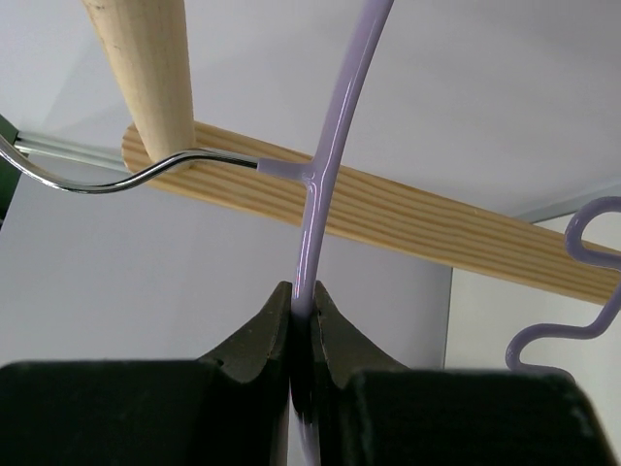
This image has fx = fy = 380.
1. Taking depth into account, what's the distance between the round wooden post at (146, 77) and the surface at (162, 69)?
6 mm.
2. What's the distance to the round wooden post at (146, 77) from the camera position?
124 mm.
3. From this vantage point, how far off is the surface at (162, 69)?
123 mm.
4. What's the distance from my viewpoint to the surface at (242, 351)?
82 mm.
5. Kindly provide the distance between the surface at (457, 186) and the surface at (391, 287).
342 mm.
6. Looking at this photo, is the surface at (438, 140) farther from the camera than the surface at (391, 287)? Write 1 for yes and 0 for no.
0
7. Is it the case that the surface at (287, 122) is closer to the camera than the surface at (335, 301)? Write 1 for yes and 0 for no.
1
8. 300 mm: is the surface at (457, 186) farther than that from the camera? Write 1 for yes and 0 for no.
1
